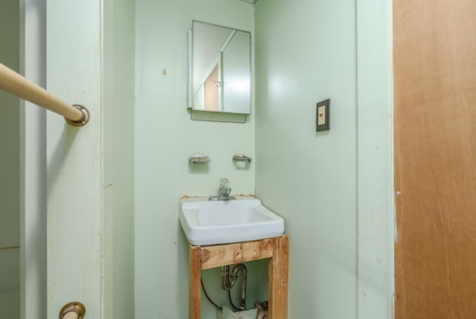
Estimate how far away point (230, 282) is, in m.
1.248
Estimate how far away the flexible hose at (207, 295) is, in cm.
128.2
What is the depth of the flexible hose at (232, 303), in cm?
131.0
